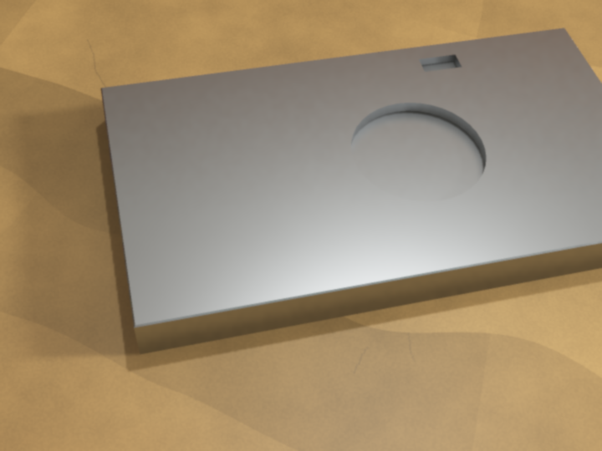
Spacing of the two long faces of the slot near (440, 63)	0.8 cm
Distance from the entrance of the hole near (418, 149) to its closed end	0.4 cm
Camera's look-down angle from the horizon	52 degrees
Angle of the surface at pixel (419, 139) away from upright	90 degrees
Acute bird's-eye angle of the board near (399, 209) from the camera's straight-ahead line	73 degrees
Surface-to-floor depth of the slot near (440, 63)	0.3 cm
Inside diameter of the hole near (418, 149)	4.9 cm
